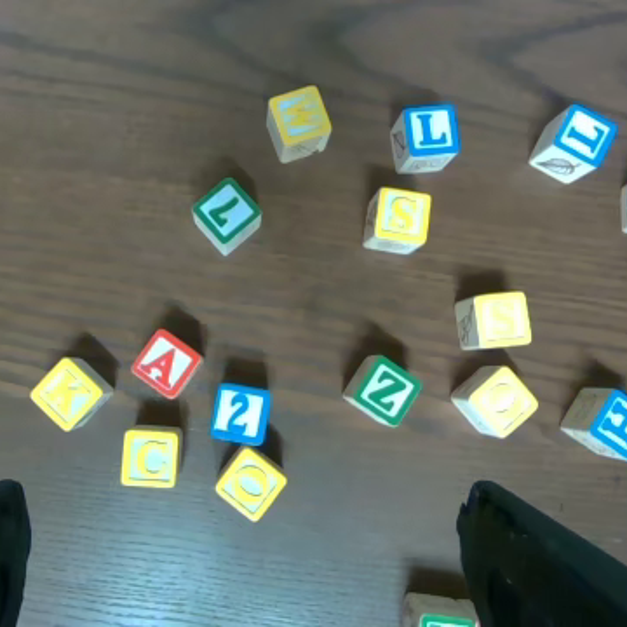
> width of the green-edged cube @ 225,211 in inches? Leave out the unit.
1.3
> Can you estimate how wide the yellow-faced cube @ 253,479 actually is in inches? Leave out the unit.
1.2
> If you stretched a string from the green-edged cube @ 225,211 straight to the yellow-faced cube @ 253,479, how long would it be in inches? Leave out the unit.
5.9
